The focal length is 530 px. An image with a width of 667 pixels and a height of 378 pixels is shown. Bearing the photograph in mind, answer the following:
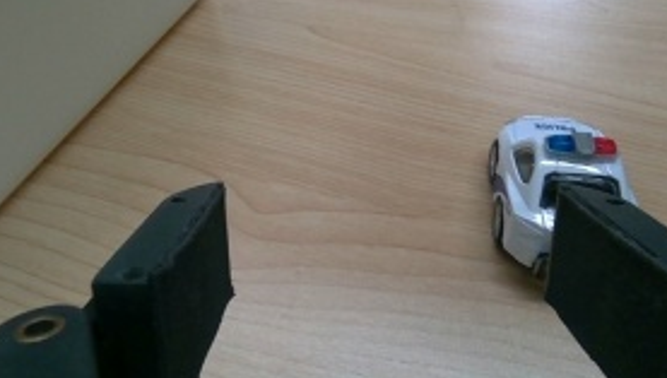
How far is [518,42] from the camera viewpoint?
0.249 metres

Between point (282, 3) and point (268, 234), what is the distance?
14.5cm

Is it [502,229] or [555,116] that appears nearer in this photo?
[502,229]

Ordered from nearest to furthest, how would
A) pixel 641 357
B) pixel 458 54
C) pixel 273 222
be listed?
pixel 641 357
pixel 273 222
pixel 458 54

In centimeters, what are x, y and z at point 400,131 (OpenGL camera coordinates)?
(2.8, 2.4, -21.8)

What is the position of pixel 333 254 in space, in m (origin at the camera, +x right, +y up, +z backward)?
(0.000, -0.023, -0.184)

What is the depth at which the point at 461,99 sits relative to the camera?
22.7 centimetres

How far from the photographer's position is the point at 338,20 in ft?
0.875

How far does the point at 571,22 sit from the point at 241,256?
0.648 feet

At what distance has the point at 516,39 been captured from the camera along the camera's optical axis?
25.0 cm

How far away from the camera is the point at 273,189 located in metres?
0.203

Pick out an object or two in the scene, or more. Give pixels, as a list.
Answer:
- toy police car (547, 191)

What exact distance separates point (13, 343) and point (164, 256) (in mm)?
20

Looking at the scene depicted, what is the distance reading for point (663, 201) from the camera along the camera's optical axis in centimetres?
19.0

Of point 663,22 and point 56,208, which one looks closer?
point 56,208

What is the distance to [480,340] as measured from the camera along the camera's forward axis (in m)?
0.162

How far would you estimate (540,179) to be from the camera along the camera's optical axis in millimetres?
158

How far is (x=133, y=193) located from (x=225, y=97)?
60mm
